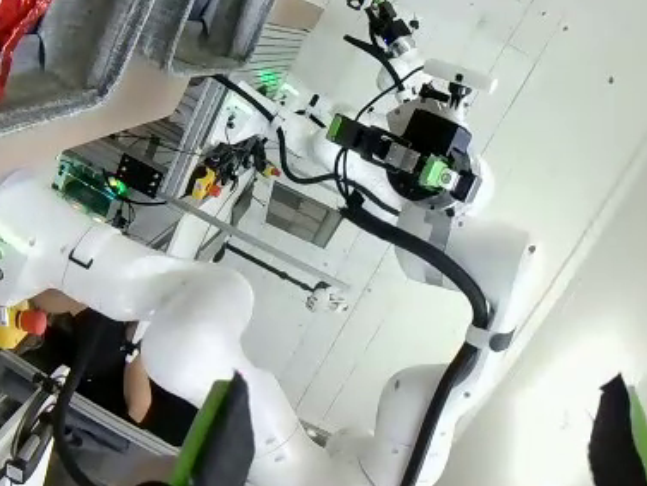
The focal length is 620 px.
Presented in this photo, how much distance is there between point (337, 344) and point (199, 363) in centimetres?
302.2

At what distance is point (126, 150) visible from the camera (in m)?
1.952

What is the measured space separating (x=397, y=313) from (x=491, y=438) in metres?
0.932

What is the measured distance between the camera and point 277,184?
2870 millimetres

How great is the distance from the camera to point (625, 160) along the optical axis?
10.503 ft

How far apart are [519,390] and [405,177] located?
3.146 m

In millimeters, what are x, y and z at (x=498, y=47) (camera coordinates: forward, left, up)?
(3143, -927, 1058)

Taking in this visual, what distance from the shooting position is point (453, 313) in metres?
3.572

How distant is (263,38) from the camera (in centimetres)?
195.6

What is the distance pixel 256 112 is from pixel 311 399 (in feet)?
7.876

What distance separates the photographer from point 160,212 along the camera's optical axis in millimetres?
2192

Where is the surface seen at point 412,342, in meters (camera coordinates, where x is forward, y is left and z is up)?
(3.664, -0.528, -0.597)

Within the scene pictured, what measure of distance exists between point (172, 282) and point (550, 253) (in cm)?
303.6

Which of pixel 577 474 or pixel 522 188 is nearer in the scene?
pixel 577 474

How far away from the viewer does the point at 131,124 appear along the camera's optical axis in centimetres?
81.0

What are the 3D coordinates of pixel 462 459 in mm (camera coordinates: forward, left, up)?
(3645, -843, -1350)

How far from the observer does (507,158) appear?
10.898ft

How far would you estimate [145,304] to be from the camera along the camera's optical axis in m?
0.805

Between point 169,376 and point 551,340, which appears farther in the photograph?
point 551,340

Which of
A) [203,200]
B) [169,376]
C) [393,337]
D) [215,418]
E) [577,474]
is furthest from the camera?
[393,337]

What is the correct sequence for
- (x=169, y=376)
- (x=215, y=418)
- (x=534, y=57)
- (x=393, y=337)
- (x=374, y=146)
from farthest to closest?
1. (x=393, y=337)
2. (x=534, y=57)
3. (x=169, y=376)
4. (x=374, y=146)
5. (x=215, y=418)

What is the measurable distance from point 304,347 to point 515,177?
5.302 feet

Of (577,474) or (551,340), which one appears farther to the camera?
(551,340)
